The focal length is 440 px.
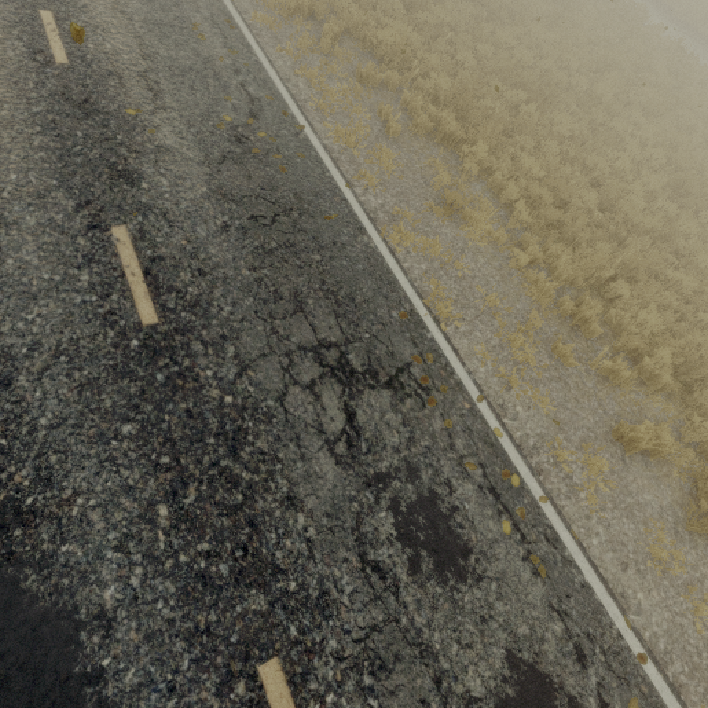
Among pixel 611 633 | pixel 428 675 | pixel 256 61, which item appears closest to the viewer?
pixel 428 675

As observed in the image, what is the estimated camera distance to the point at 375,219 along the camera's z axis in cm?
734

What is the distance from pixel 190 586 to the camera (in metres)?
3.83

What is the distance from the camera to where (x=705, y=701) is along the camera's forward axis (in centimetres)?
528

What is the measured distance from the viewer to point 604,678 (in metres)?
4.82

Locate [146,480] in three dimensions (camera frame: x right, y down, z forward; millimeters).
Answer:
(-1975, 1187, 4082)

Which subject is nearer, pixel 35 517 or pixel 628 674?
pixel 35 517

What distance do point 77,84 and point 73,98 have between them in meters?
0.36

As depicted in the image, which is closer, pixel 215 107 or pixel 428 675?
pixel 428 675

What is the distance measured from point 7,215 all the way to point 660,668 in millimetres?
8968

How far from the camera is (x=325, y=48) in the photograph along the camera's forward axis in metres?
9.42

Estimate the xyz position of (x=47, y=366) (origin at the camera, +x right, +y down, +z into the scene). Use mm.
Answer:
(-3114, 120, 4244)

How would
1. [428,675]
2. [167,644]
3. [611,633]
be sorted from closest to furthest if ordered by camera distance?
[167,644]
[428,675]
[611,633]

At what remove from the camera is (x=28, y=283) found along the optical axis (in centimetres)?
456

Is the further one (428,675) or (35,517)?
(428,675)

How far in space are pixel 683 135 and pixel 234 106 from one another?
41.2 feet

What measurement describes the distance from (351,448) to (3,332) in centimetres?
385

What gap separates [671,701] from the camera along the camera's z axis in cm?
499

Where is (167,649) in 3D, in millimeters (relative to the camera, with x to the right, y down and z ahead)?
(-1529, 2385, 3576)

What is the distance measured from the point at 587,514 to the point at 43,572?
237 inches

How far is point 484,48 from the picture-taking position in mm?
12027

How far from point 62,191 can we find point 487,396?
20.4 feet

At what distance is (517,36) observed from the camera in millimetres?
13215
